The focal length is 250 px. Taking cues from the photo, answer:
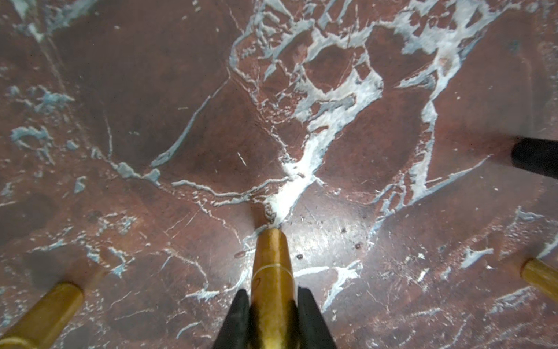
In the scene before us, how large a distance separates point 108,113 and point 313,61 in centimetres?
10.7

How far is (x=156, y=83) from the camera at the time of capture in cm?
11.9

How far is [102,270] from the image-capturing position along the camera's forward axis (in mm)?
140

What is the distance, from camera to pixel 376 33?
128 millimetres

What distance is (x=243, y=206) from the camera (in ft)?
0.468

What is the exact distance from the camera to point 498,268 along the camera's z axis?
184 millimetres

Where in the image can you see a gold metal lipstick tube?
[272,271]

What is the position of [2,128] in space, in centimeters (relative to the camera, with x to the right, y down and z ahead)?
(-13.4, -2.1, 11.4)

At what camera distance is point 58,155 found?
0.396ft

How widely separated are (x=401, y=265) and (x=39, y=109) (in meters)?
0.223

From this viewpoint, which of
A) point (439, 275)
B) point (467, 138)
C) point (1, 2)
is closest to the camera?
point (1, 2)

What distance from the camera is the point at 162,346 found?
160 mm

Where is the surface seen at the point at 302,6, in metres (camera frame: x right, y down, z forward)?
(0.012, -0.079, 0.119)

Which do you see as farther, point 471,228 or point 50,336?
point 471,228

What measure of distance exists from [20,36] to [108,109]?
45 mm

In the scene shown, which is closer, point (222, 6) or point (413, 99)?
point (222, 6)

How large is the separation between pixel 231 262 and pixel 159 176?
0.209 feet

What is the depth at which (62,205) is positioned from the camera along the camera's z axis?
0.418 ft
